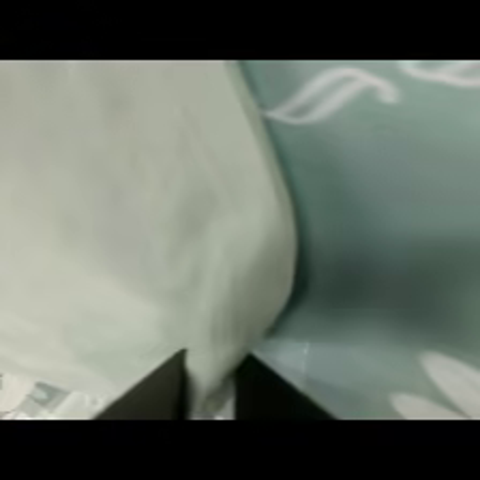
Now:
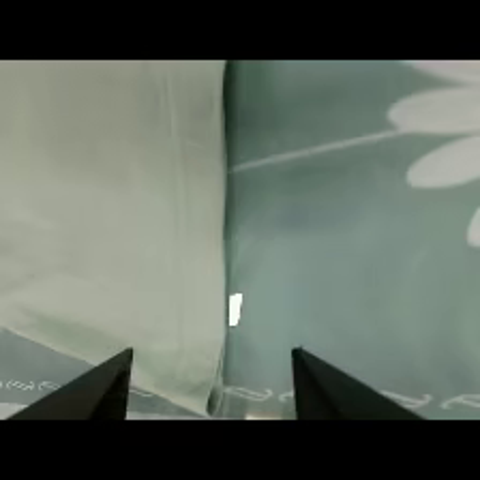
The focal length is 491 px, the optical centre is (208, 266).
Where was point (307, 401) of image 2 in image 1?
on the gripper
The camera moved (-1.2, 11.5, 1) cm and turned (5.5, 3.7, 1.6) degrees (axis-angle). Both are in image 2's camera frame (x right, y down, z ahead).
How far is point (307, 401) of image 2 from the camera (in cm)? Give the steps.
Match in image 1: it moves with the camera, so can't triangulate
Depth by eye ~ 17.7 cm
